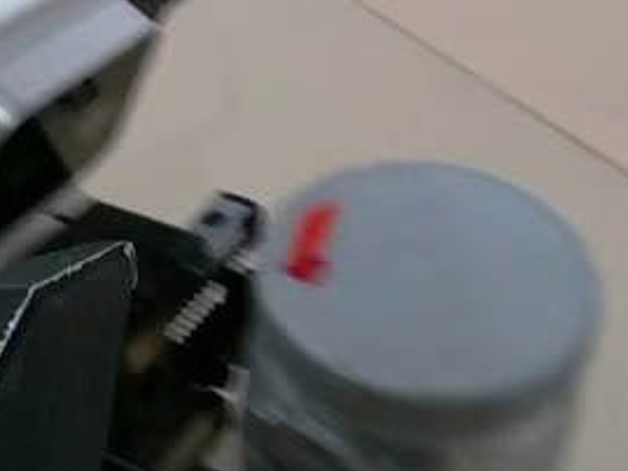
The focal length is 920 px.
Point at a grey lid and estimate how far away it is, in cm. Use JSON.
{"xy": [447, 313], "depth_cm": 14.2}
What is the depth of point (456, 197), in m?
0.159
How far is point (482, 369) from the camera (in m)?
0.135
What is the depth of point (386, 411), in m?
0.133
